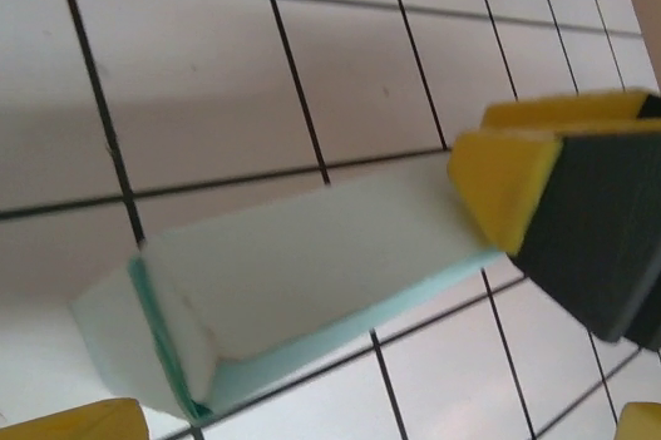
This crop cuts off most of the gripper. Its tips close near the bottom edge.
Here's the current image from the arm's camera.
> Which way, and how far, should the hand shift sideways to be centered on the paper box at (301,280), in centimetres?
1.8 centimetres to the left
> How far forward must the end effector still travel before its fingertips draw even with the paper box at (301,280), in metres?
0.027 metres
